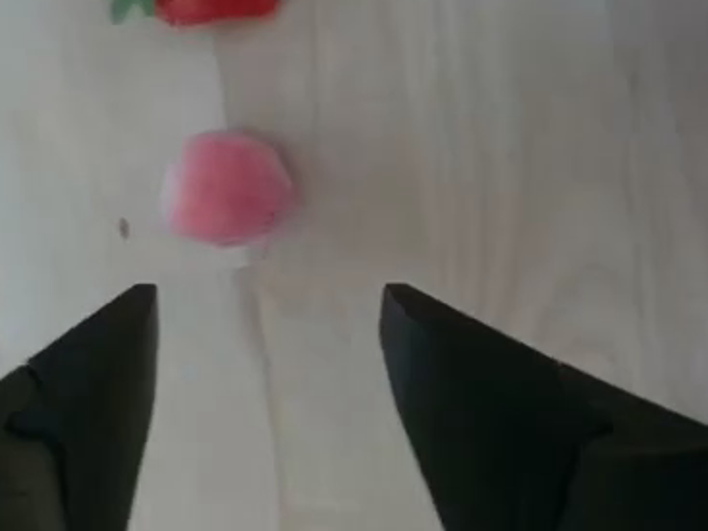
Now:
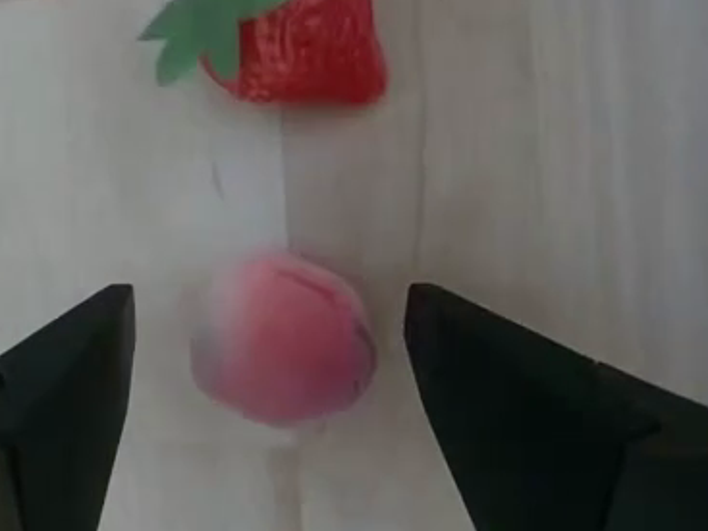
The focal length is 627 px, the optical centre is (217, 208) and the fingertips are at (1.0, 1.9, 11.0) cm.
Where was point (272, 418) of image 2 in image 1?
[220, 242]
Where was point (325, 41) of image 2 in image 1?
out of view
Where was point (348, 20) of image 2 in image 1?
out of view
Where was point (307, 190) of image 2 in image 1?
[238, 82]
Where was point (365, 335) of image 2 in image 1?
[281, 182]
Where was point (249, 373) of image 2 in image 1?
[203, 216]
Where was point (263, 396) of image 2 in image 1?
[212, 229]
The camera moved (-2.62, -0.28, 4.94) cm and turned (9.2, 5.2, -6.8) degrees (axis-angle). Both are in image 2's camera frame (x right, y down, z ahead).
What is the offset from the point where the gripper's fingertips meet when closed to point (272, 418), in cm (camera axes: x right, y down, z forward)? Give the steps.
Same point in image 1: (220, 242)
Lens distortion: small
Corrected for the turn = (220, 242) rotated by (-9.2, -5.2, 6.8) degrees = (152, 342)
Disparity in x = 152 - 272 = -120 px
Pixels from centre = 152 - 217 = -65 px
Depth = (focal length · move right - pixels from centre · move ahead) / disparity = (627 · (-2.62) - (-65) · 4.94) / (-120) = (-1642.74 - (-321.1)) / (-120) = -1321.64 / (-120) = 11.0 cm
Right of the camera = (x - centre x) · depth / focal length = (272 - 217) · 11.0 / 627 = 1.0 cm
Down from the camera = (y - centre y) · depth / focal length = (418 - 208) · 11.0 / 627 = 3.7 cm
Offset = (right, down, depth) - fingertips = (1.0, 3.7, 11.0) - (1.0, 1.9, 11.0) = (0.0, 1.8, 0.0) cm
Between the fingers? maybe
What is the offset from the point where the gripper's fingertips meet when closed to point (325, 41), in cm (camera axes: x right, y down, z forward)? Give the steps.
Same point in image 1: out of view, so can't triangulate
Estimated depth ≈ 10.3 cm
Right of the camera = (x - centre x) · depth / focal length = (325 - 217) · 10.3 / 627 = 1.8 cm
Down from the camera = (y - centre y) · depth / focal length = (41 - 208) · 10.3 / 627 = -2.7 cm
Offset = (right, down, depth) - fingertips = (1.8, -2.7, 10.3) - (1.0, 1.9, 11.0) = (0.8, -4.6, -0.7) cm
Between the fingers? no
